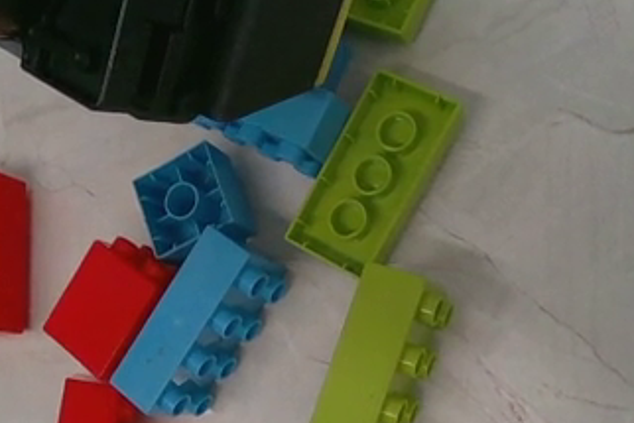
What's your best estimate of how long the light blue brick located at (x=211, y=313) is, in mm? A rough figure will do. Reply in plain English.

The span of the light blue brick located at (x=211, y=313) along its longest direction is 62 mm.

Distance between the light blue brick located at (x=211, y=313) and the lime green brick located at (x=384, y=353) please
Measure in mm. A rough figure will do. Reply in plain English.

From the light blue brick located at (x=211, y=313) to the lime green brick located at (x=384, y=353) it is 58 mm.

